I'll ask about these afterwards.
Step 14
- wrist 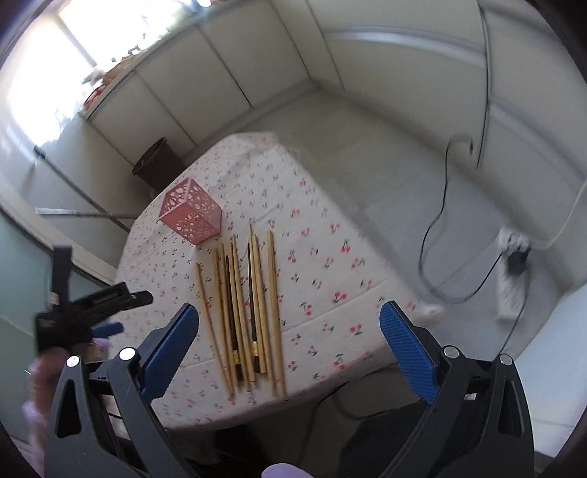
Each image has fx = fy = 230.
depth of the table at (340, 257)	28.2 centimetres
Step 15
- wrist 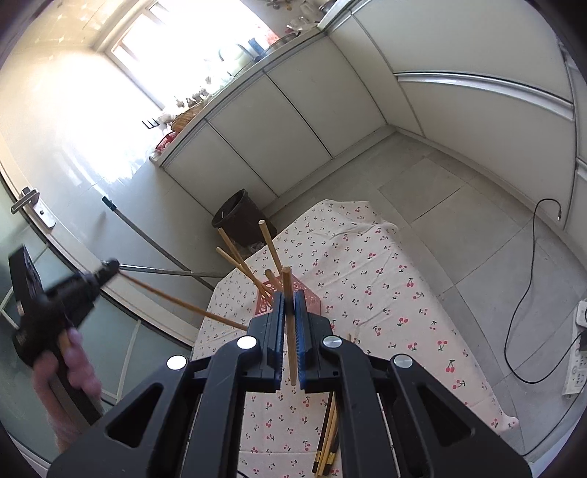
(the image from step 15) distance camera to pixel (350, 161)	125.6 centimetres
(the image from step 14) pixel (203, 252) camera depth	40.2 centimetres
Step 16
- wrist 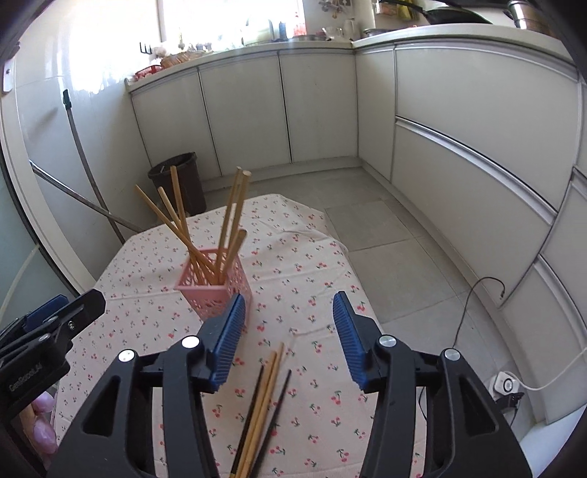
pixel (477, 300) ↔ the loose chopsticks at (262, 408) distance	72.0 centimetres
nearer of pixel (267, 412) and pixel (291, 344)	pixel (267, 412)
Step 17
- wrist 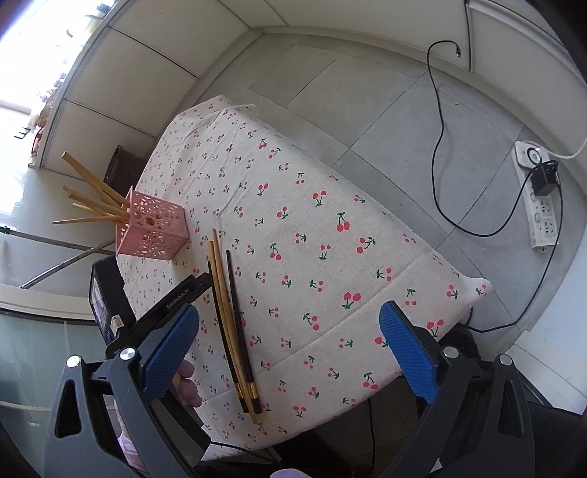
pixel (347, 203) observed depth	19.6 centimetres
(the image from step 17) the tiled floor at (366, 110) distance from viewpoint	47.7 centimetres
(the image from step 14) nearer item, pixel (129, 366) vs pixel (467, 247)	pixel (129, 366)
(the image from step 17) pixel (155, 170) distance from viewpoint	44.9 centimetres
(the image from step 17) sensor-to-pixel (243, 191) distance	27.1 centimetres
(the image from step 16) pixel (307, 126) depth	110.1 centimetres
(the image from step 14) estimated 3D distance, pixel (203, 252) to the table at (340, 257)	25.6 centimetres
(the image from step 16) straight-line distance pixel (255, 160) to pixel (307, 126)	34.3 centimetres
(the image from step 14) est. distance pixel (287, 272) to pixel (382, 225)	37.3 centimetres
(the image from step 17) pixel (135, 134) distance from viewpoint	90.4 centimetres
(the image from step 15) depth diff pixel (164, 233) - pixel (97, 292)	75.1 centimetres
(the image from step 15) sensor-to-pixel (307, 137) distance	114.3 centimetres
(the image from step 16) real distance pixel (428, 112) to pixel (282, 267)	68.8 centimetres
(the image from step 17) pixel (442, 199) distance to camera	36.5 centimetres
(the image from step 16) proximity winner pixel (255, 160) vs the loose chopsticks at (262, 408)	the loose chopsticks at (262, 408)
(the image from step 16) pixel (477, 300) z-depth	53.0 centimetres
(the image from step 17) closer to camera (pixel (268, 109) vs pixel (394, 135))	pixel (394, 135)
